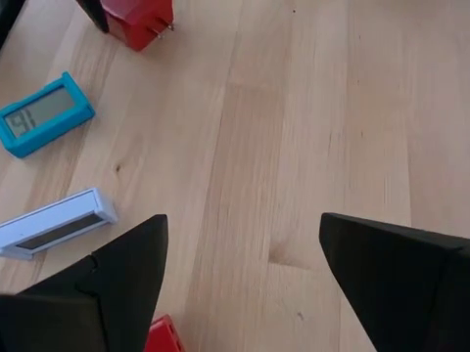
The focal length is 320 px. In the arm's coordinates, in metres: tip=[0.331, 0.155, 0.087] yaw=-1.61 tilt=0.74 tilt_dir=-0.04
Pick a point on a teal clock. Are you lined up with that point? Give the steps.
Teal clock: at (37, 118)
Going straight down, the gripper lands at: (234, 263)
Error right in the picture ≈ -0.138 m
Error up in the picture ≈ 0.096 m
Picture right, in the arm's axes = (cos(yaw), sin(yaw)) = (cos(-1.61), sin(-1.61)) = (-0.039, -0.999)
Picture up, in the arm's axes = (-sin(yaw), cos(yaw)) = (0.999, -0.039)
Move = error right * picture right + error up * picture up = -0.138 * (-0.039, -0.999) + 0.096 * (0.999, -0.039) = (0.101, 0.134) m
Goal = tip + move = (0.331, 0.155) + (0.101, 0.134) = (0.432, 0.289) m
Length of the move = sqrt(0.101^2 + 0.134^2) = 0.168 m
Lined up (within 0.02 m)? 0.168 >= 0.02, so no
